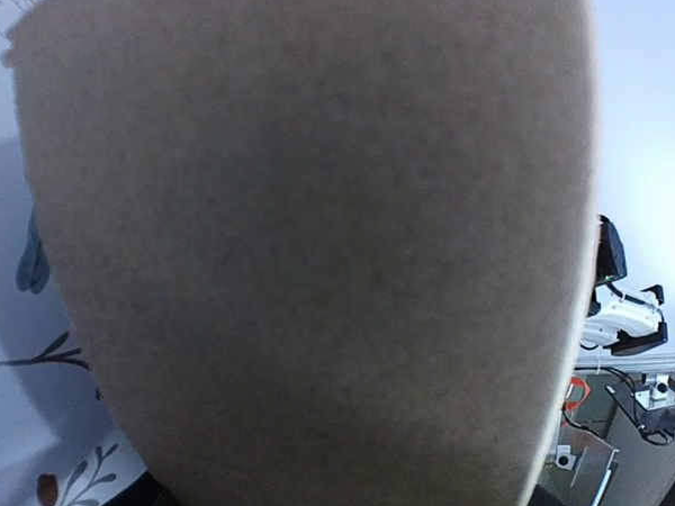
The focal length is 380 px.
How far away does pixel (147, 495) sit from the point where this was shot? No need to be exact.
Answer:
6 cm.
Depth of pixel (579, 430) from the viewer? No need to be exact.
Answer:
73 cm.
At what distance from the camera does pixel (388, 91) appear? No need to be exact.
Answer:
4 cm.
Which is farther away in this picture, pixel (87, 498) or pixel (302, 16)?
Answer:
Pixel (87, 498).
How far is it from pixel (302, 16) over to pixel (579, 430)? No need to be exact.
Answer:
102 cm.
